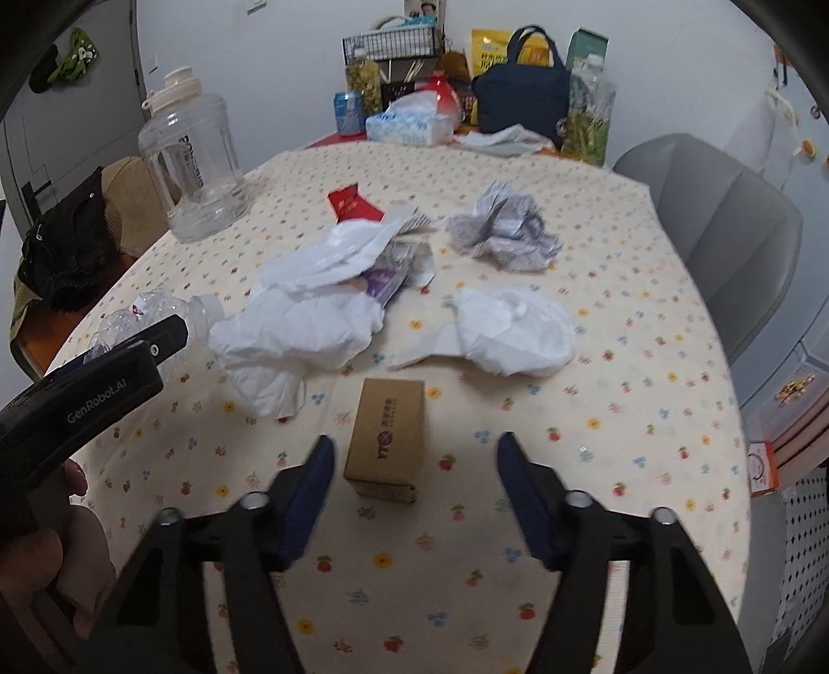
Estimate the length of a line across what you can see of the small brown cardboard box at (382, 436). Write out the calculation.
True size: about 2.8 cm
Endpoints: (353, 432), (424, 444)
Size in pixels = sqrt((424 - 353)^2 + (444 - 432)^2) = 72 px
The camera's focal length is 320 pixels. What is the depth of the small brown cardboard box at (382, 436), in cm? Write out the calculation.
Depth = focal length * true size / size in pixels = 320 * 2.8 / 72 = 12.4 cm
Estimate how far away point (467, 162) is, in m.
0.40
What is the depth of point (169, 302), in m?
0.14
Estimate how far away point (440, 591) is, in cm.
10.3
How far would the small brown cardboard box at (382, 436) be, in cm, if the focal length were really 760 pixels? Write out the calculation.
Depth = focal length * true size / size in pixels = 760 * 2.8 / 72 = 29.6 cm
